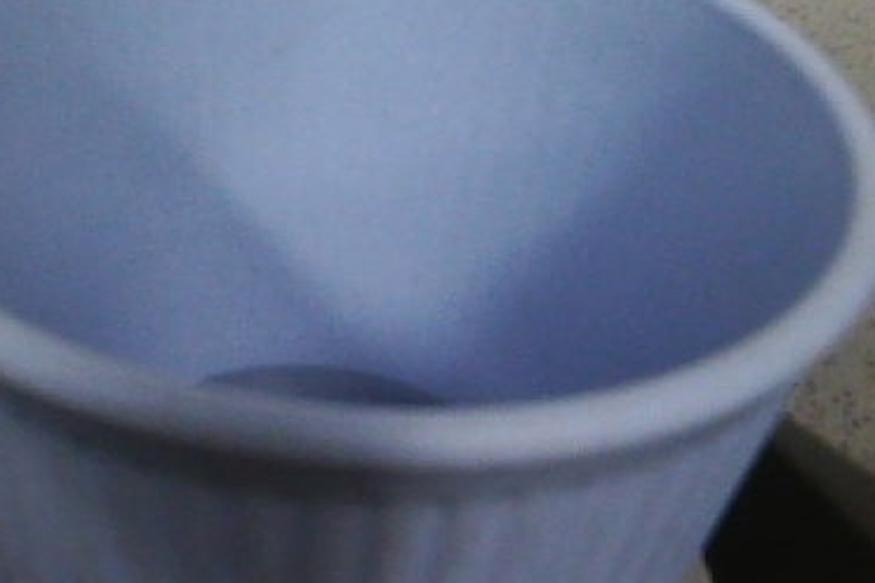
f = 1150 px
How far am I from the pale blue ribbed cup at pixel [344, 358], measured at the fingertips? about 2.5 centimetres
